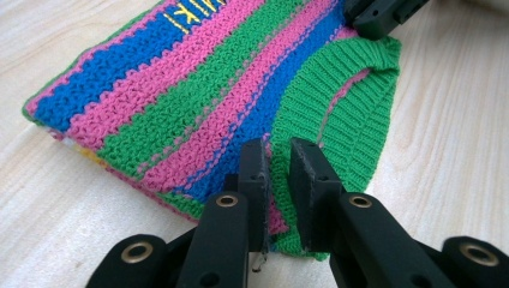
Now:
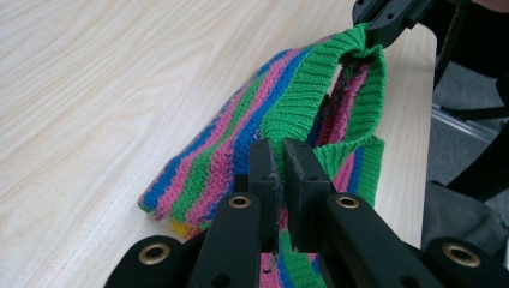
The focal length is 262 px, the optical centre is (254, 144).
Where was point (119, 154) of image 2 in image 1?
hidden
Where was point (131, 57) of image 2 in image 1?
out of view
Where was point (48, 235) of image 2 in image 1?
out of view
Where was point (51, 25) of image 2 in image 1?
out of view
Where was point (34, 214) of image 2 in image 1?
out of view
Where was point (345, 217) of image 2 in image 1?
on the gripper
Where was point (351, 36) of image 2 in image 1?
moved
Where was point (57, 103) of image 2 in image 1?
out of view
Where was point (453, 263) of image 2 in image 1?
on the gripper
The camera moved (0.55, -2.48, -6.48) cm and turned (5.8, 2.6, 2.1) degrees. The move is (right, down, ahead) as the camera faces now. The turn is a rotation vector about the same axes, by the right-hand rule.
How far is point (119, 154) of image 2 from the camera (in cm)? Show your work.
In image 1: hidden, so can't triangulate
Depth by eye ≈ 19.2 cm
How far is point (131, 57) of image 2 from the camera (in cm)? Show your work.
In image 1: out of view, so can't triangulate
Depth by eye ≈ 24.2 cm
